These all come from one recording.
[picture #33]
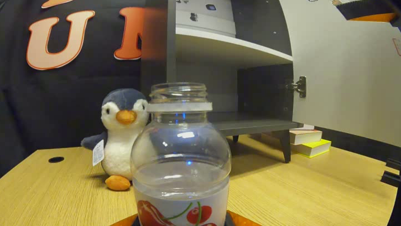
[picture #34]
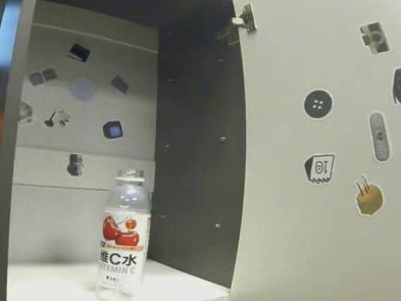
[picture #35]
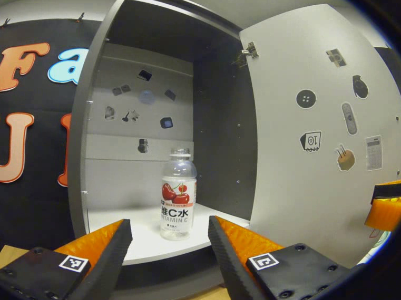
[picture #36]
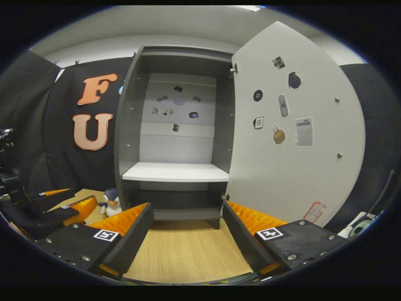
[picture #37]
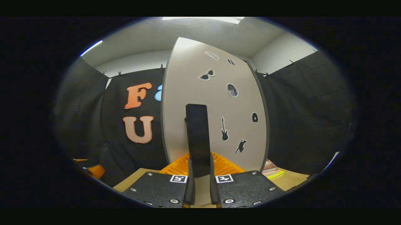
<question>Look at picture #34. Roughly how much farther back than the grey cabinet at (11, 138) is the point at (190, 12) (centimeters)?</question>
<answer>~38.4 cm</answer>
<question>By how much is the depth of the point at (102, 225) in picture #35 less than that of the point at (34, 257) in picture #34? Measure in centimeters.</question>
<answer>22.0 cm</answer>
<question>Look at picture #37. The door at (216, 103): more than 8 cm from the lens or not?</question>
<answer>yes</answer>
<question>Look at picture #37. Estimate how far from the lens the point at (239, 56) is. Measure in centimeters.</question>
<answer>~234.8 cm</answer>
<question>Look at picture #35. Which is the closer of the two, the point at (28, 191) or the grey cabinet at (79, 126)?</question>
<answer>the grey cabinet at (79, 126)</answer>
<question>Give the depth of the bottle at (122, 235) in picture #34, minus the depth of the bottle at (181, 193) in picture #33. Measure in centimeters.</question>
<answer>30.1 cm</answer>
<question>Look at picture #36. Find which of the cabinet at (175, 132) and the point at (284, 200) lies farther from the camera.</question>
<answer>the cabinet at (175, 132)</answer>
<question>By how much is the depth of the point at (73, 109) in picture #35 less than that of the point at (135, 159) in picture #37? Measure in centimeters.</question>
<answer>56.2 cm</answer>
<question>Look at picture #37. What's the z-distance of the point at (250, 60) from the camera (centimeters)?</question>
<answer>~238.4 cm</answer>
